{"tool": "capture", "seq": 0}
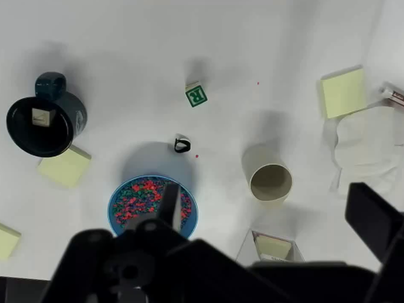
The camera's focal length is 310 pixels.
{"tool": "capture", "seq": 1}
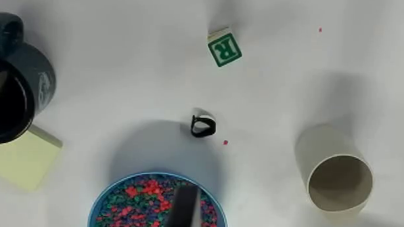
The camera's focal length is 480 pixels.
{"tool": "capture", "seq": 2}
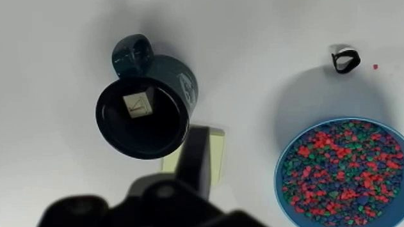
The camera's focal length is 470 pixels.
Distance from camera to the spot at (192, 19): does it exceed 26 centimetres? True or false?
True.
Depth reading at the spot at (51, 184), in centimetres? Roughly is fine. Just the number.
73
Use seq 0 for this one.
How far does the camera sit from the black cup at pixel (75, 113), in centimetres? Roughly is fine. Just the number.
55
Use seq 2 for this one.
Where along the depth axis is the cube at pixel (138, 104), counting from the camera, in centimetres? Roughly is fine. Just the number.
58
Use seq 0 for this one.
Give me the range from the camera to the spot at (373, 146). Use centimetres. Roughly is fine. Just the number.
64
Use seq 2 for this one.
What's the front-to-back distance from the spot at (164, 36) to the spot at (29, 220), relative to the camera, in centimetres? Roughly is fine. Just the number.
18
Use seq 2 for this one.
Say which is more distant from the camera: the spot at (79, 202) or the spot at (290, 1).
spot at (290, 1)
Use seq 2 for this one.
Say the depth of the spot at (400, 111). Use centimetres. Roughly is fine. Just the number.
58
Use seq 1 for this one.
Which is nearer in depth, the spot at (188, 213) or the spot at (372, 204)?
spot at (188, 213)
